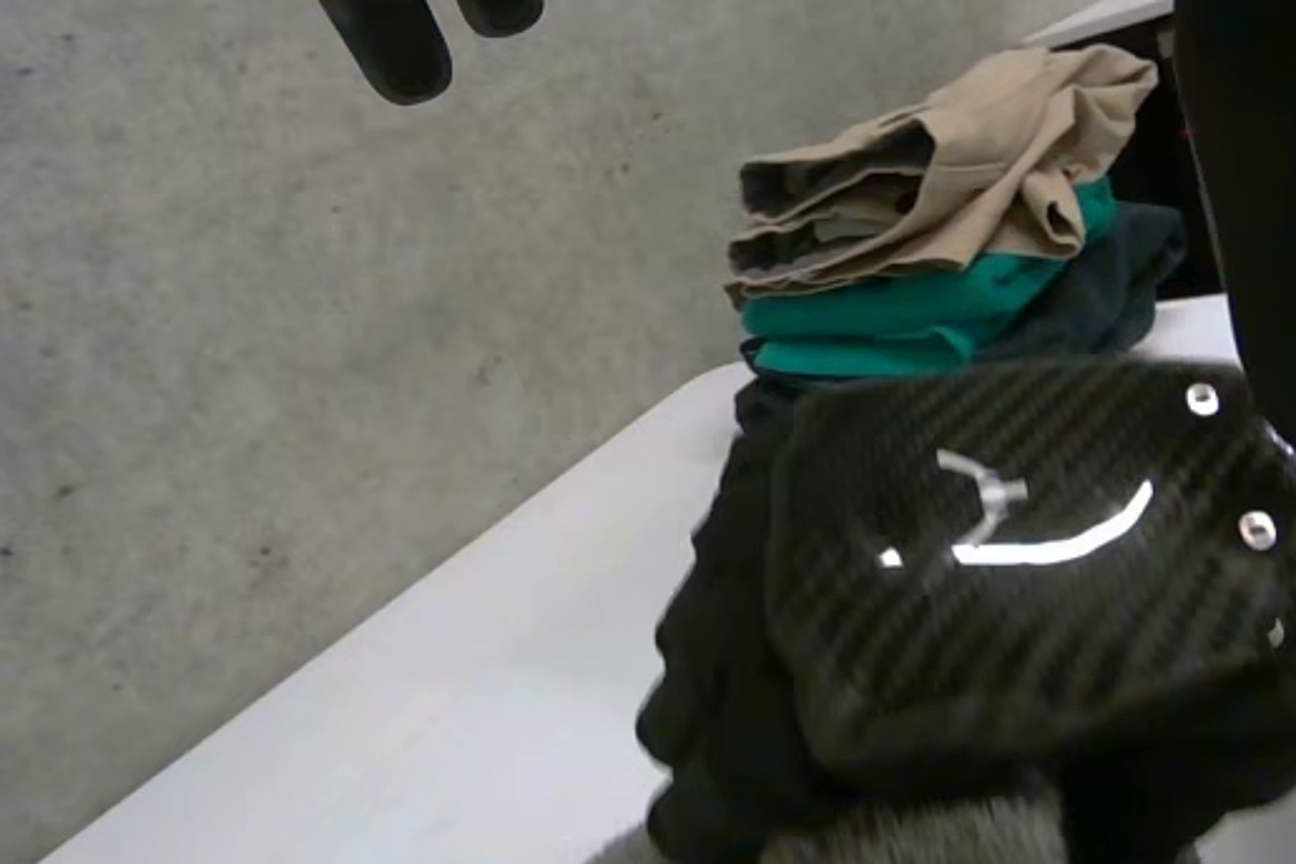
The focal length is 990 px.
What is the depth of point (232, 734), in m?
0.575
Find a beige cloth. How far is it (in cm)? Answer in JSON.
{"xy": [963, 174], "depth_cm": 51.2}
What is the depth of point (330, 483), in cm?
66.4
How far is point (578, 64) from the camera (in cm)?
89.0
